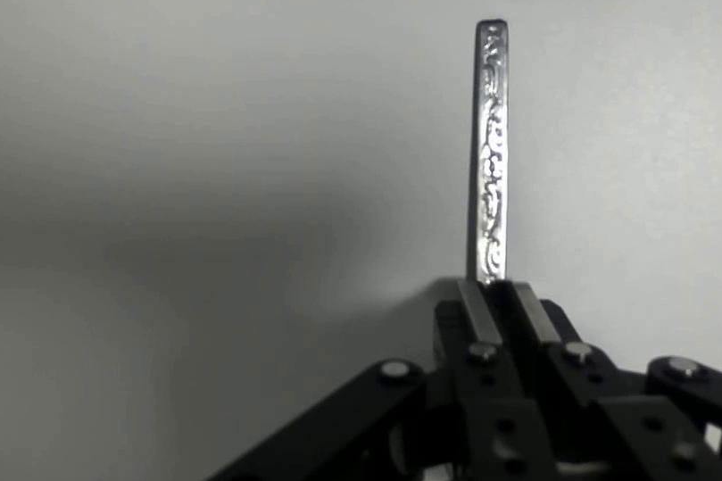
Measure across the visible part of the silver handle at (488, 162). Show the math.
Actual span ~ 7.1 cm
Edges: (486, 283), (492, 20)
Span in pixels = sqrt((492 - 486)**2 + (283 - 20)**2) = 263 px
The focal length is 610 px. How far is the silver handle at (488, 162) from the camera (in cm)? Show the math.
Distance from the camera = focal length * actual span / span in pixels = 610 * 7.1 / 263 = 16.5 cm
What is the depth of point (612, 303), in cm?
17.2
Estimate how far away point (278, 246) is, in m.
0.17
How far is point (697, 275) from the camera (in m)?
0.17
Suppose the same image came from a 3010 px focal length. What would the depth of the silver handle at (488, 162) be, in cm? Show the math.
Distance from the camera = focal length * actual span / span in pixels = 3010 * 7.1 / 263 = 81.3 cm
